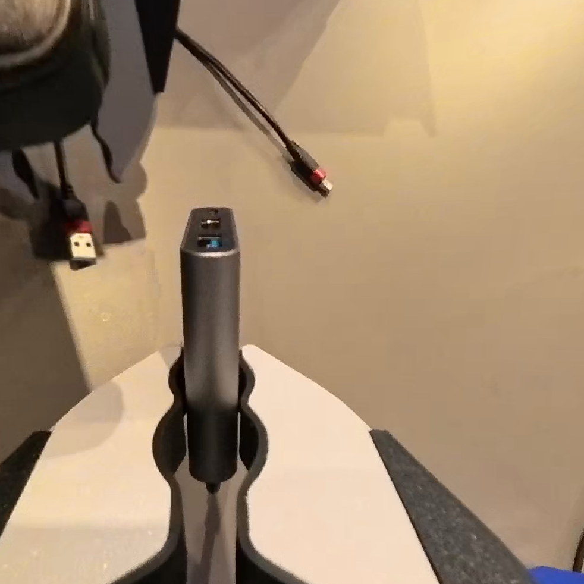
What distance is the spot at pixel column 219, row 256 from the camera at?
A) 143 mm B) 53 mm C) 33 mm D) 87 mm
D
Can you tell if the USB-A plug seen at column 79, row 240 is more than 400 mm away from the camera?
A) Yes B) No
B
Is the slim dark grey hub seen at column 209, row 299 less than 45 mm out from the lens?
A) No B) Yes
A
Relative to the spot at pixel column 450, row 512, how far back does the spot at pixel column 179, row 204 sit?
A) 173 mm B) 248 mm
A
Where along the depth axis is the spot at pixel column 580, row 78, counting from the camera?
A) 737 mm B) 1382 mm C) 393 mm
C
